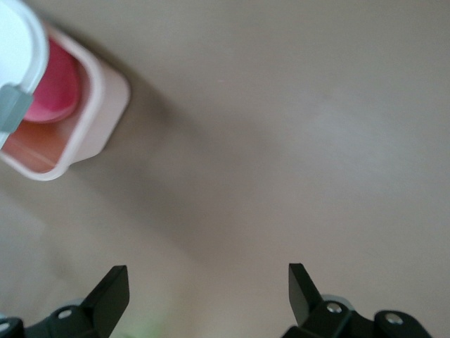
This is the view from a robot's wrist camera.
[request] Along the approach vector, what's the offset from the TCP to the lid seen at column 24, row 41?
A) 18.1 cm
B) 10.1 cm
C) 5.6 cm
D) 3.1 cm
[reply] A) 18.1 cm
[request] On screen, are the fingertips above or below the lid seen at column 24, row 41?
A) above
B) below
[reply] B) below
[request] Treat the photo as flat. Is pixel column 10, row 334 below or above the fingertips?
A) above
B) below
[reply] B) below
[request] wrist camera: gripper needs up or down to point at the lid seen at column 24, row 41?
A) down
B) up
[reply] B) up
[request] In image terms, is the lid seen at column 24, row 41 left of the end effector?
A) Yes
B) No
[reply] A) Yes
